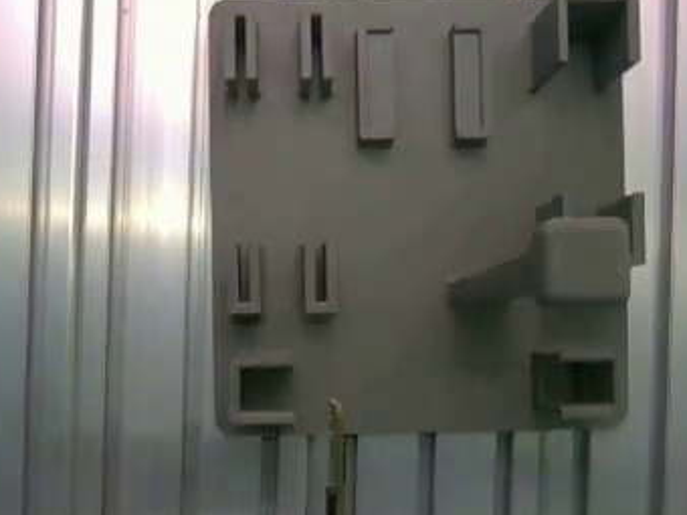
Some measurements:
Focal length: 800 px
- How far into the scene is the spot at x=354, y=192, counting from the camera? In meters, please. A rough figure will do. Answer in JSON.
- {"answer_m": 0.41}
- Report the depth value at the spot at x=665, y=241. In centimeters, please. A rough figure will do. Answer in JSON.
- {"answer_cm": 43}
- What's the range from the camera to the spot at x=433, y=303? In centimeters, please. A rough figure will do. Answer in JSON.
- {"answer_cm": 40}
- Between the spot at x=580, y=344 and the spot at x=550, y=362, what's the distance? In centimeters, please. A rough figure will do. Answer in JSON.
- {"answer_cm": 3}
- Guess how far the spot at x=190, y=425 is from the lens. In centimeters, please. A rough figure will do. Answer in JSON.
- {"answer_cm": 39}
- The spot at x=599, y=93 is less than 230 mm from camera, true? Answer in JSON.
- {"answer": false}
